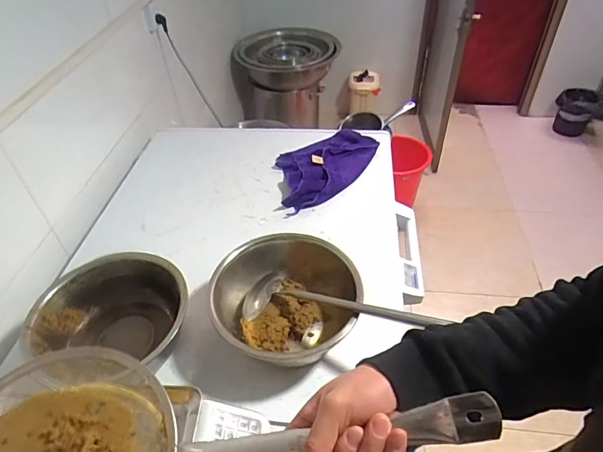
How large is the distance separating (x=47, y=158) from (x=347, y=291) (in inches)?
45.96

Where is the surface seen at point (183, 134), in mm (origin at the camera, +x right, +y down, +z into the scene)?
(-395, -304, 1404)

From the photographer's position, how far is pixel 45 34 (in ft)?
4.711

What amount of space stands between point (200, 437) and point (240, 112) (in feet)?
7.832

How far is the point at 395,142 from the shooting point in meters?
2.035

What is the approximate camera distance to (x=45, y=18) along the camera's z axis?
1.388 m

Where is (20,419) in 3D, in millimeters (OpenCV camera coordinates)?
(-289, 199, 427)

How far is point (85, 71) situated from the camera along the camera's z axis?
1463mm

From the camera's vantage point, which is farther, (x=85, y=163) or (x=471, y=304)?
(x=471, y=304)

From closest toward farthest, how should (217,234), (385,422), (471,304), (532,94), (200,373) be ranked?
1. (385,422)
2. (200,373)
3. (217,234)
4. (471,304)
5. (532,94)

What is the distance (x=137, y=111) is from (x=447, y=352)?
1487 millimetres

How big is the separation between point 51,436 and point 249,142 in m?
1.097

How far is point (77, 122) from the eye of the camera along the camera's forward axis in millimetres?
1486

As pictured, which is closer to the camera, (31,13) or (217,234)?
(217,234)

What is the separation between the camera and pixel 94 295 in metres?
0.906

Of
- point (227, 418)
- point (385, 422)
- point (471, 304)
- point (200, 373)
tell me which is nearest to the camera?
point (385, 422)

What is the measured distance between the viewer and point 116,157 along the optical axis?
158.8cm

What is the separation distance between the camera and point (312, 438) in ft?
1.102

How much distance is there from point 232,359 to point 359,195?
58.2 centimetres

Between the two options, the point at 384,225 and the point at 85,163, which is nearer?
the point at 384,225

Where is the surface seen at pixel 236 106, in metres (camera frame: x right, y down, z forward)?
(-0.413, -0.752, 2.671)

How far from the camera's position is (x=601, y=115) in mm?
2309

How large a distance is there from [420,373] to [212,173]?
41.11 inches
